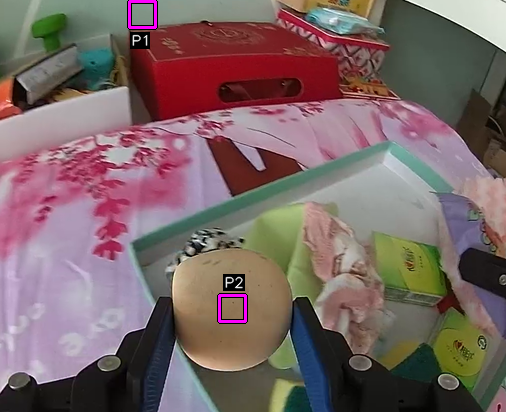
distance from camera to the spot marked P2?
Around 10.5cm.
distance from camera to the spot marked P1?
Around 51.3cm.
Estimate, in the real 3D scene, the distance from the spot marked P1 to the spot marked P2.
Around 62.9cm.
